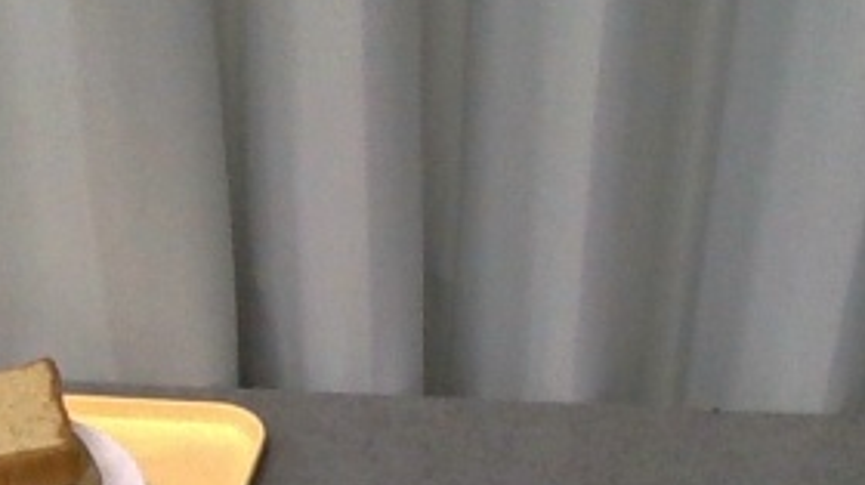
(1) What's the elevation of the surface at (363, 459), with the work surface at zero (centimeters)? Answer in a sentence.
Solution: It's 0.0 centimetres up.
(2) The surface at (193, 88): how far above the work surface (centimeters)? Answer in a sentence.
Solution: Its height is 18.1 centimetres.
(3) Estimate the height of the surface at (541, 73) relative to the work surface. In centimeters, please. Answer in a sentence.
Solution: It's 18.9 centimetres up.
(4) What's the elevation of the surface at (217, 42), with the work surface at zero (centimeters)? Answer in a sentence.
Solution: Its height is 20.3 centimetres.
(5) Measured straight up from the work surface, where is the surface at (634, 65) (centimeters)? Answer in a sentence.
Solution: It's 19.5 centimetres up.
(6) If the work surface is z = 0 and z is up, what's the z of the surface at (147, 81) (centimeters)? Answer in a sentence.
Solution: It's 18.9 centimetres up.
